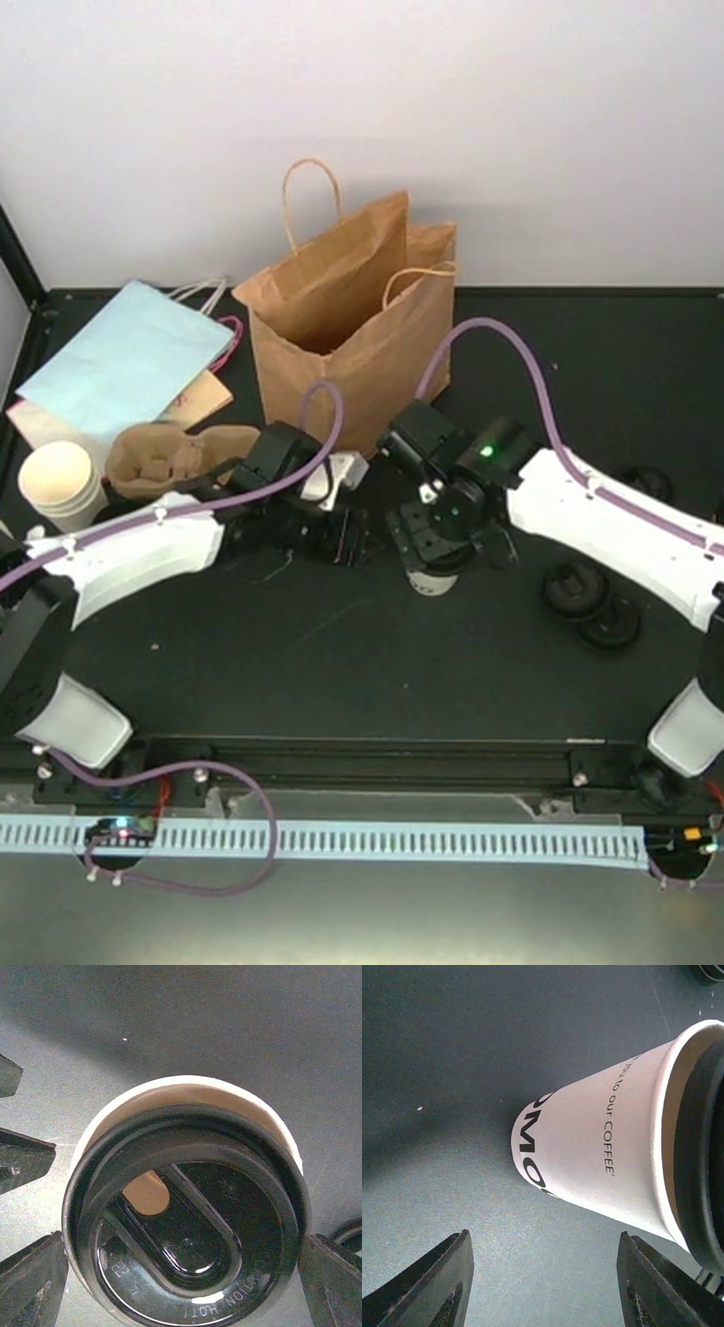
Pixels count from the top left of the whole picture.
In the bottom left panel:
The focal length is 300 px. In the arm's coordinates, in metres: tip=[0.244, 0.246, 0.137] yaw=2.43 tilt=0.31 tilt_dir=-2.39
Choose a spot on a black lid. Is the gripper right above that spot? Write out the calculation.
Black lid: at (185, 1214)
Spot straight below the gripper: (182, 1246)
Error right in the picture ≈ 0.001 m
Error up in the picture ≈ 0.011 m
Picture right, in the arm's axes = (cos(yaw), sin(yaw)) = (cos(2.43), sin(2.43)) = (-0.757, 0.653)
Picture up, in the arm's axes = (-sin(yaw), cos(yaw)) = (-0.653, -0.757)
Move = error right × picture right + error up × picture up = 0.001 × (-0.757, 0.653) + 0.011 × (-0.653, -0.757) = (-0.008, -0.008) m
New position = tip + move = (0.244, 0.246) + (-0.008, -0.008) = (0.236, 0.238) m
Length of the move = √((-0.008)² + (-0.008)²) = 0.011 m
Lined up (within 0.02 m)? 0.011 < 0.02, so yes
